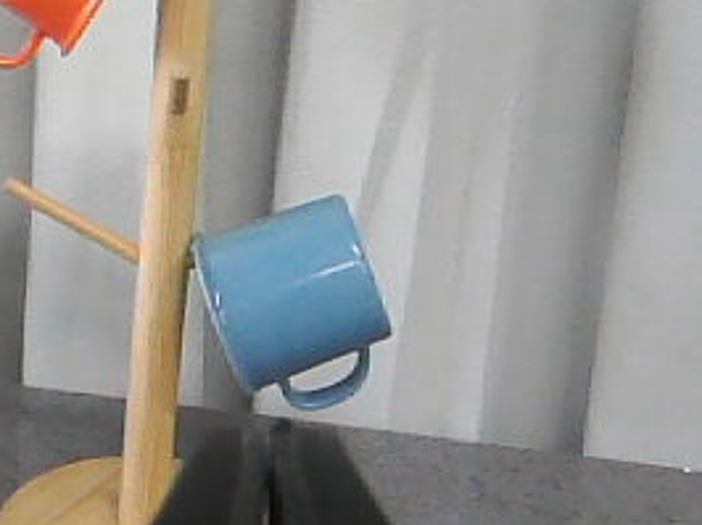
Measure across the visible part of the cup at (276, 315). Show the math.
Physical span ≈ 6.8 cm
Edges: (219, 335), (377, 282)
Span in pixels = √((377 − 219)² + (335 − 282)²) = 167 px
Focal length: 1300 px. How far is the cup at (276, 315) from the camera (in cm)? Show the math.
Depth = focal length × physical span ÷ span in pixels = 1300 × 6.8 ÷ 167 = 52.9 cm
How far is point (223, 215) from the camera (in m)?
0.71
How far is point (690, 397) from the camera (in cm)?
69.3
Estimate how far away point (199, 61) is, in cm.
50.9
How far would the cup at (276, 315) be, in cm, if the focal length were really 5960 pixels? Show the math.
Depth = focal length × physical span ÷ span in pixels = 5960 × 6.8 ÷ 167 = 242.7 cm
